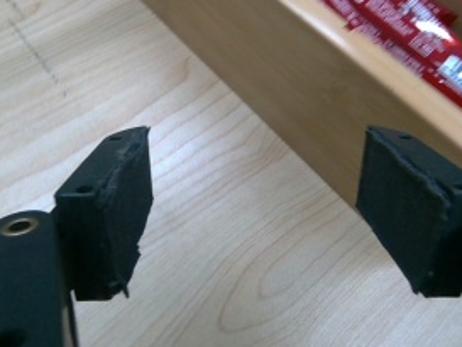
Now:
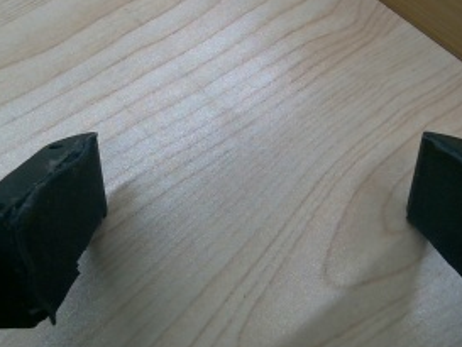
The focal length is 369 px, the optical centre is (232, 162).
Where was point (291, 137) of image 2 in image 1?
[208, 233]
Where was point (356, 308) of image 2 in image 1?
[235, 345]
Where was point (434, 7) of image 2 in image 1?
[304, 148]
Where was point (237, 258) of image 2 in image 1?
[167, 312]
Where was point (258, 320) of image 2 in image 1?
out of view
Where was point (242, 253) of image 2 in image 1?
[170, 309]
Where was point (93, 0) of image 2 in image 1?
[85, 129]
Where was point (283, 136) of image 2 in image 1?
[203, 232]
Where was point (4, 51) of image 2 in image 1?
[23, 166]
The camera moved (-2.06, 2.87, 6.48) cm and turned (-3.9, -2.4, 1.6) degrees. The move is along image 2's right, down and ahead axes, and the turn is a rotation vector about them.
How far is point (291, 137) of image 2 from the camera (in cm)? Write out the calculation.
In image 1: (208, 233)
Lens distortion: small
Corrected for the turn = (208, 233) rotated by (3.9, 2.4, -1.6) degrees = (225, 208)
Parallax in y = 208 − 137 = 71 px
Pixels from centre = 208 − 162 = 46 px
Depth = (focal length × move down − pixels from centre × move ahead) / parallax = (369 × 2.87 − 46 × 6.48) / 71 = (1059.03 − 298.08) / 71 = 760.95 / 71 = 10.7 cm
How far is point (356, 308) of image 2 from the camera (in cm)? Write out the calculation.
In image 1: (235, 345)
Lens distortion: small
Corrected for the turn = (235, 345) rotated by (3.9, 2.4, -1.6) degrees = (255, 315)
Parallax in x = 255 − 356 = -101 px
Pixels from centre = 255 − 232 = 23 px
Depth = (focal length × move right − pixels from centre × move ahead) / parallax = (369 × (-2.06) − 23 × 6.48) / (-101) = (-760.14 − 149.04) / (-101) = -909.18 / (-101) = 9.0 cm
